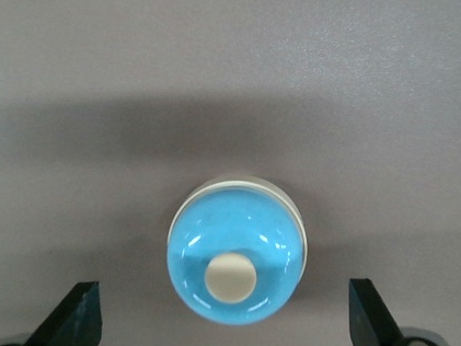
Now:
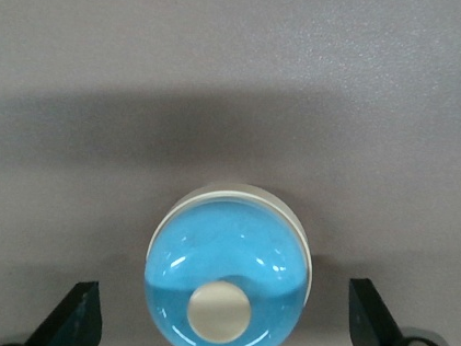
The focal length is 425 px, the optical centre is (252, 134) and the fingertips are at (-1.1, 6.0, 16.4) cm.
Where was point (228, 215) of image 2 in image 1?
[236, 200]
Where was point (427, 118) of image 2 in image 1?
[405, 121]
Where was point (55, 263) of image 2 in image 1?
[88, 243]
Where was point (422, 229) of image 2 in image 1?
[401, 215]
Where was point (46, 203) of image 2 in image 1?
[81, 192]
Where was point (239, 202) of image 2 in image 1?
[246, 189]
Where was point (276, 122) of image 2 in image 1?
[277, 123]
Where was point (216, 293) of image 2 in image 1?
[229, 261]
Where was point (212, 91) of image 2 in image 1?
[223, 97]
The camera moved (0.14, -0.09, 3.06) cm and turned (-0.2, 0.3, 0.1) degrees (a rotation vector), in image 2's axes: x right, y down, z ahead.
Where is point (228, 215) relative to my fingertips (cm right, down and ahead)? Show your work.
Match in image 1: (236, 200)
Lens distortion: small
Without the rotation = (236, 200) rotated by (0.2, -0.3, -0.1) degrees = (234, 199)
Shift in y = 199 - 215 = -16 px
Pixels from centre = 199 - 134 = 65 px
Depth = (focal length * move down - pixels from centre * move ahead) / shift = (425 * (-0.09) - 65 * 3.06) / (-16) = (-38.25 - 198.9) / (-16) = -237.15 / (-16) = 14.8 cm
Right of the camera = (x - centre x) * depth / focal length = (228 - 252) * 14.8 / 425 = -0.8 cm
Down from the camera = (y - centre y) * depth / focal length = (215 - 134) * 14.8 / 425 = 2.8 cm
From the fingertips = (right, down, depth) - fingertips = (-0.8, 2.8, 14.8) - (-1.1, 6.0, 16.4) = (0.3, -3.2, -1.6) cm
Is that point where the fingertips would close? no
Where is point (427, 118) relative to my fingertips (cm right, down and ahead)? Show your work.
Match in image 1: (405, 121)
Lens distortion: small
Without the rotation = (405, 121) rotated by (0.2, -0.3, -0.1) degrees = (402, 119)
Shift in x = 402 - 427 = -25 px
Pixels from centre = 402 - 252 = 150 px
Depth = (focal length * move right - pixels from centre * move ahead) / shift = (425 * 0.14 - 150 * 3.06) / (-25) = (59.5 - 459) / (-25) = -399.5 / (-25) = 16.0 cm
Right of the camera = (x - centre x) * depth / focal length = (427 - 252) * 16.0 / 425 = 6.6 cm
Down from the camera = (y - centre y) * depth / focal length = (118 - 134) * 16.0 / 425 = -0.6 cm
From the fingertips = (right, down, depth) - fingertips = (6.6, -0.6, 16.0) - (-1.1, 6.0, 16.4) = (7.7, -6.6, -0.4) cm
Is that point where the fingertips would close? no
